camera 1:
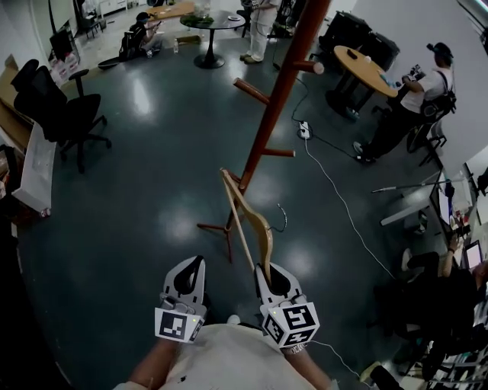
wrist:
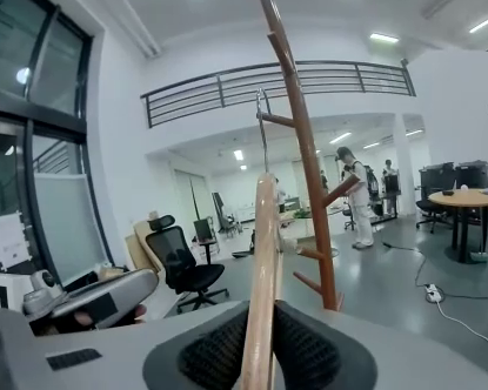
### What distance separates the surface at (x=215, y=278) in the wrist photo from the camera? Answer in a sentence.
Seen from the camera, the surface at (x=215, y=278) in the wrist photo lies at a depth of 1.80 m.

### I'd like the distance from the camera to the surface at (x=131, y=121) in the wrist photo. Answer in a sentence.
From the look of it, the surface at (x=131, y=121) in the wrist photo is 3.04 m from the camera.

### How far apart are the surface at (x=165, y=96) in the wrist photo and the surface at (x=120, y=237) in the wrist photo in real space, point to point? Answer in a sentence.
The straight-line distance between the surface at (x=165, y=96) in the wrist photo and the surface at (x=120, y=237) in the wrist photo is 2.91 m.

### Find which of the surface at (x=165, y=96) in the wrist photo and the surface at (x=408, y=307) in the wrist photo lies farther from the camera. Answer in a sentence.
Seen from the camera, of the surface at (x=165, y=96) in the wrist photo and the surface at (x=408, y=307) in the wrist photo the further one is the surface at (x=165, y=96) in the wrist photo.

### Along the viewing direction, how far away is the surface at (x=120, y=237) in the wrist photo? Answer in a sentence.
The surface at (x=120, y=237) in the wrist photo is at a depth of 2.29 m.

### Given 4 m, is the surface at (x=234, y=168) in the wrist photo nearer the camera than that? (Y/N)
N

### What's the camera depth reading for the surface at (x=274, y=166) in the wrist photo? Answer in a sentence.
The scene depth at the surface at (x=274, y=166) in the wrist photo is 6.46 m.

